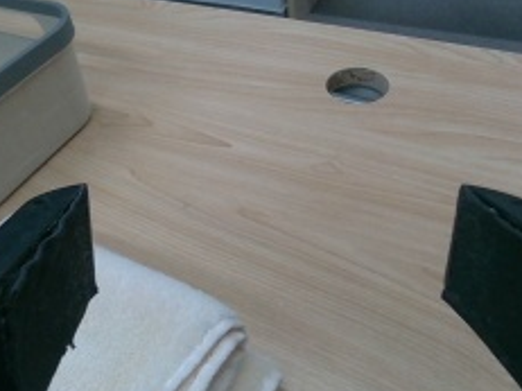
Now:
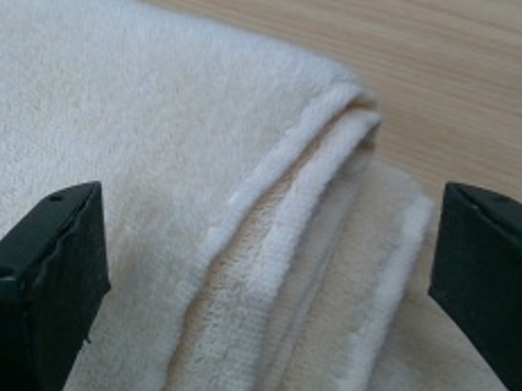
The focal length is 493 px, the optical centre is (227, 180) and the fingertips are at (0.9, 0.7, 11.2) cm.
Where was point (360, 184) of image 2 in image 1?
[237, 369]
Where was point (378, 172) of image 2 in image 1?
[251, 358]
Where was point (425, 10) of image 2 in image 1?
[295, 240]
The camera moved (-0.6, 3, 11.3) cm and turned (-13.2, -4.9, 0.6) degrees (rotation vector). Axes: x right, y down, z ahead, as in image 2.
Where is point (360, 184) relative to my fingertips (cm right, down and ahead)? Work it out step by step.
In image 1: (237, 369)
Lens distortion: small
Without the rotation = (237, 369) rotated by (13.2, 4.9, -0.6) degrees = (279, 248)
Parallax in x = 279 − 360 = -81 px
Pixels from centre = 279 − 227 = 52 px
Depth = (focal length × move right − pixels from centre × move ahead) ÷ parallax = (493 × (-0.6) − 52 × 11.3) ÷ (-81) = (-295.8 − 587.6) ÷ (-81) = -883.4 ÷ (-81) = 10.9 cm
Right of the camera = (x − centre x) × depth ÷ focal length = (360 − 227) × 10.9 ÷ 493 = 2.9 cm
Down from the camera = (y − centre y) × depth ÷ focal length = (184 − 180) × 10.9 ÷ 493 = 0.1 cm
From the fingertips = (right, down, depth) − fingertips = (2.9, 0.1, 10.9) − (0.9, 0.7, 11.2) = (2.0, -0.6, -0.3) cm
Between the fingers? maybe
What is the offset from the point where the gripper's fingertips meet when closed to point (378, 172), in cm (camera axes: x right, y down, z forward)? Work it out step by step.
In image 1: (251, 358)
Lens distortion: small
Without the rotation = (251, 358) rotated by (13.2, 4.9, -0.6) degrees = (293, 238)
Parallax in x = 293 − 378 = -85 px
Pixels from centre = 293 − 227 = 66 px
Depth = (focal length × move right − pixels from centre × move ahead) ÷ parallax = (493 × (-0.6) − 66 × 11.3) ÷ (-85) = (-295.8 − 745.8) ÷ (-85) = -1041.6 ÷ (-85) = 12.3 cm
Right of the camera = (x − centre x) × depth ÷ focal length = (378 − 227) × 12.3 ÷ 493 = 3.8 cm
Down from the camera = (y − centre y) × depth ÷ focal length = (172 − 180) × 12.3 ÷ 493 = -0.2 cm
From the fingertips = (right, down, depth) − fingertips = (3.8, -0.2, 12.3) − (0.9, 0.7, 11.2) = (2.9, -0.9, 1.1) cm
Between the fingers? maybe
